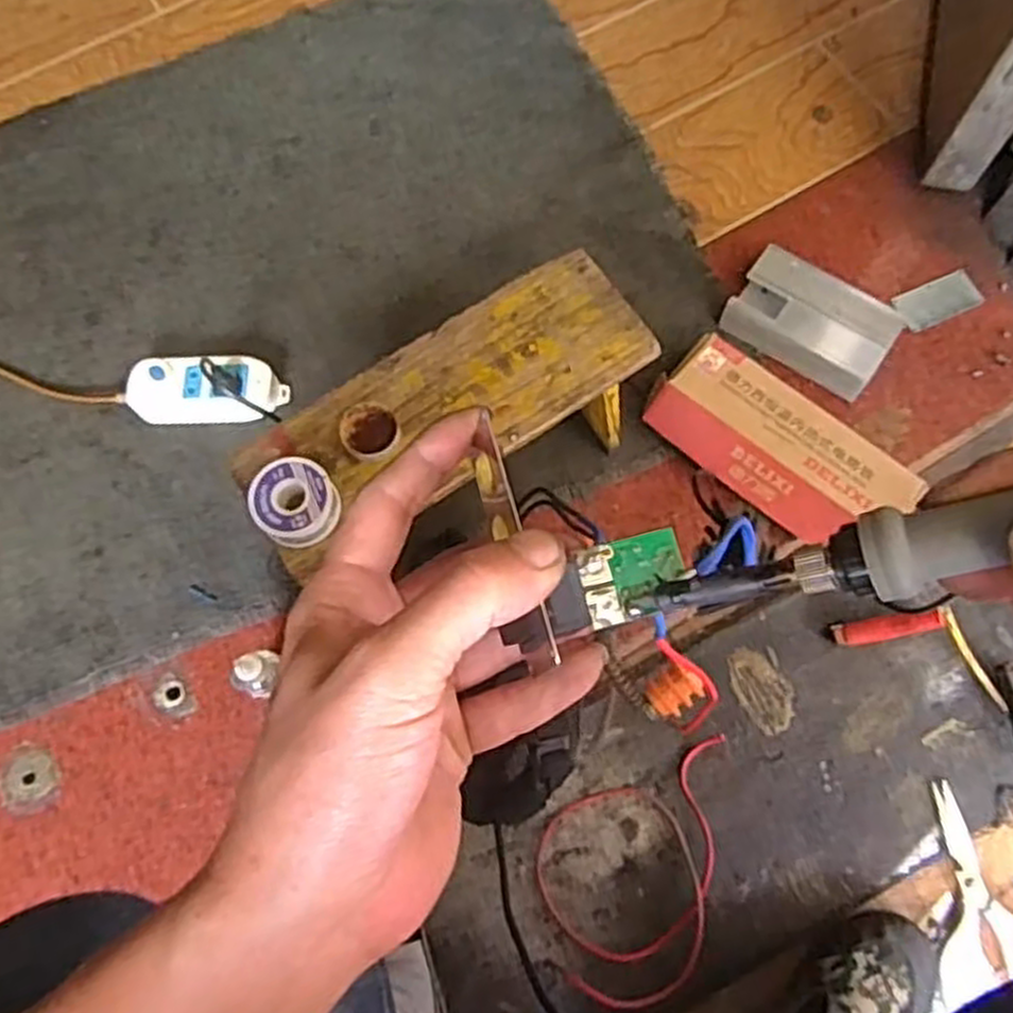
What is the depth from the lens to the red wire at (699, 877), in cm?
72.2
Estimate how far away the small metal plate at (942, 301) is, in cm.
82.0
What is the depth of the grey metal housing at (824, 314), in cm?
79.5
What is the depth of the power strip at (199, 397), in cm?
79.0
